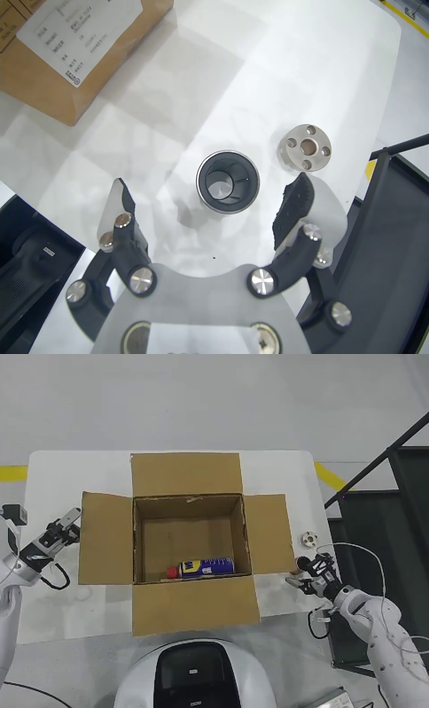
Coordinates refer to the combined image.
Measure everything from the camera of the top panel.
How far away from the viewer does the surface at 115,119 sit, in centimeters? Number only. 20.2
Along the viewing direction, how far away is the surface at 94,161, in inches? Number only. 7.7
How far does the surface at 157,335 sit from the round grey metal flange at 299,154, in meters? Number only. 0.190
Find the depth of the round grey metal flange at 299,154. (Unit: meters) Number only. 0.176
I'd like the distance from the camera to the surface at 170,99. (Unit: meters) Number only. 0.207
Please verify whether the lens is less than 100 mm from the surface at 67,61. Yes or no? no
